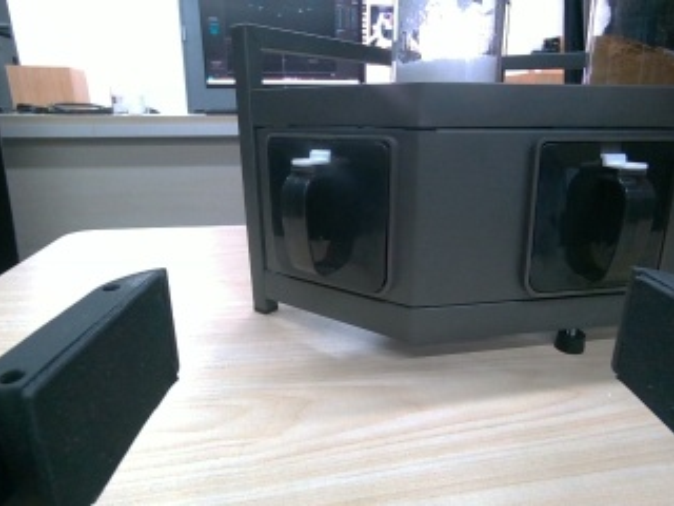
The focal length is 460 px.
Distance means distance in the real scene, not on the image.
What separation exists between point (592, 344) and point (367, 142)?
14.5 centimetres

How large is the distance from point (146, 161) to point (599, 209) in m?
1.585

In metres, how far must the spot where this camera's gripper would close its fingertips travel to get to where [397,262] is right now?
0.062

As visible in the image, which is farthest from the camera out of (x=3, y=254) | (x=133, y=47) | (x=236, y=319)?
(x=133, y=47)

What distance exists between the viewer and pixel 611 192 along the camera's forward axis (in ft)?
0.553

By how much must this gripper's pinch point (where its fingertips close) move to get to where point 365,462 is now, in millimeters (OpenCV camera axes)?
(-4, 56, 26)

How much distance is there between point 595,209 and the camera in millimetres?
176

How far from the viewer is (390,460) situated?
5.51 inches

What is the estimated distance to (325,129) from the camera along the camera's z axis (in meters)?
0.182

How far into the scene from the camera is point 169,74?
3.377 m

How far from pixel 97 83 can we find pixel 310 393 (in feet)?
13.221

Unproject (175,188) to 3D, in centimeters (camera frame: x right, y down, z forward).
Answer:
(-55.5, -22.2, 159.4)

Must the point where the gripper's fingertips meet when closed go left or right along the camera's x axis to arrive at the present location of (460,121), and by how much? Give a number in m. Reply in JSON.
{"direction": "right", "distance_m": 0.031}

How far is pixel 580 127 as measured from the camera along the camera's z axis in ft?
0.571

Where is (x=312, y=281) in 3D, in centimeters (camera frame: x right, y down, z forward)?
(-1.1, 1.3, 20.5)

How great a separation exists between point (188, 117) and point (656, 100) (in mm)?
1518

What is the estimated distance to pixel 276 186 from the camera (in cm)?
20.2

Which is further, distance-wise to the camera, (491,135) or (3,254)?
(3,254)

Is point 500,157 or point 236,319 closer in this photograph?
point 500,157

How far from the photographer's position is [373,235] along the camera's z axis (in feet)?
0.575

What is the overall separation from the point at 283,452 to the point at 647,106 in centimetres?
19.0

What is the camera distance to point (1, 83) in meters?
3.238

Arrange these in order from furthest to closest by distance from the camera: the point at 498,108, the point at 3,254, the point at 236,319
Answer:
the point at 3,254 → the point at 236,319 → the point at 498,108

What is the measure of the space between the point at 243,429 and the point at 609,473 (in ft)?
0.380

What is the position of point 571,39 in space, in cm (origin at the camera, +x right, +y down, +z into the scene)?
(87.5, -79.7, 167.2)

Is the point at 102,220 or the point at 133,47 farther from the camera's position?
the point at 133,47

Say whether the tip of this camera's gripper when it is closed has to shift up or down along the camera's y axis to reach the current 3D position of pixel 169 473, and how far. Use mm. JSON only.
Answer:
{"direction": "down", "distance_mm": 57}
